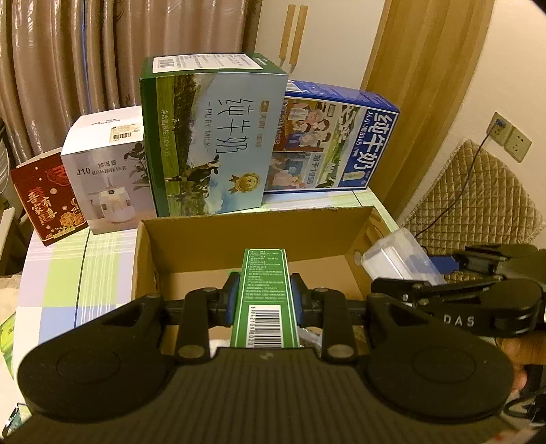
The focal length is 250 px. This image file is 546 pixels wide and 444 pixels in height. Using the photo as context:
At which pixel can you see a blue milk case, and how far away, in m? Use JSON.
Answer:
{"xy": [334, 147], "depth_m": 0.487}

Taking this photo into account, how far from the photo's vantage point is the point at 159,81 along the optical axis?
25.9 cm

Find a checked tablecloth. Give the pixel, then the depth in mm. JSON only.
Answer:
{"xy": [78, 273], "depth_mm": 336}

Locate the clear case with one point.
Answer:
(396, 259)

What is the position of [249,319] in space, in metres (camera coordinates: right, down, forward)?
(-0.007, 0.045, 0.105)

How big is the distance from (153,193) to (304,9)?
2.391 feet

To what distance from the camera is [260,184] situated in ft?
1.52

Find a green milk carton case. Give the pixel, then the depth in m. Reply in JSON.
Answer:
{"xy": [211, 143], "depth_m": 0.358}

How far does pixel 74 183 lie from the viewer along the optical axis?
0.30 m

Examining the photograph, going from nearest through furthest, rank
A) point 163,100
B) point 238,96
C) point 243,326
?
1. point 243,326
2. point 163,100
3. point 238,96

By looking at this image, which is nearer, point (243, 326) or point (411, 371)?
point (411, 371)

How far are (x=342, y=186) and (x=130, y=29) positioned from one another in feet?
3.58

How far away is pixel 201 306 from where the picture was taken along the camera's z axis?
8.7cm

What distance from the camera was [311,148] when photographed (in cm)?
47.8

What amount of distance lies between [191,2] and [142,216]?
3.358 ft

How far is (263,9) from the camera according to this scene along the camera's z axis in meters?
0.86

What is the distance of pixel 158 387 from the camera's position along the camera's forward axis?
4.4 centimetres

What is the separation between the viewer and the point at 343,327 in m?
0.07

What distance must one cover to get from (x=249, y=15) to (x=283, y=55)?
0.45 meters

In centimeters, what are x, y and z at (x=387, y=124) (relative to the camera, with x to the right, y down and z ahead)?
(25.6, -19.5, 47.1)

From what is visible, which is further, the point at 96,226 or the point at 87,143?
the point at 96,226

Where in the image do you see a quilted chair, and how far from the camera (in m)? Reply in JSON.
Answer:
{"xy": [477, 194], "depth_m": 0.625}

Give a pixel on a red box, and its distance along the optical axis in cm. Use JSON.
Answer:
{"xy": [47, 201], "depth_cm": 30.7}
